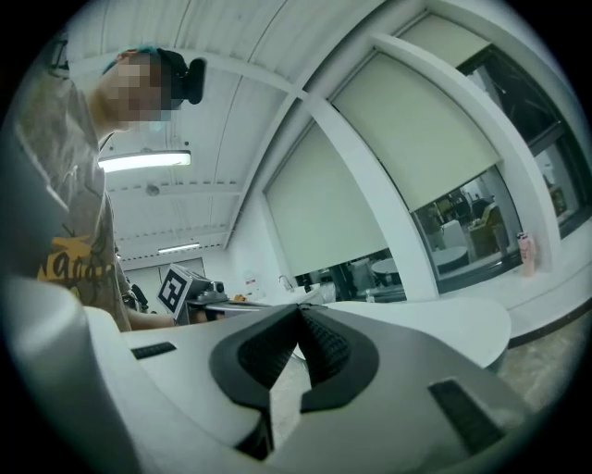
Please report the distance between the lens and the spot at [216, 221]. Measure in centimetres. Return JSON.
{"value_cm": 339.4}

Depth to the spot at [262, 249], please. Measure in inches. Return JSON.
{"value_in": 96.4}

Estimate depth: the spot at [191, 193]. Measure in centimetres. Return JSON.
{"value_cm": 186.5}

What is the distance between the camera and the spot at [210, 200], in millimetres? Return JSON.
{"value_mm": 2518}

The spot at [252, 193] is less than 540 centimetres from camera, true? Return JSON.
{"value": true}

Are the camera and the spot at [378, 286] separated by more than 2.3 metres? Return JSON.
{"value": false}

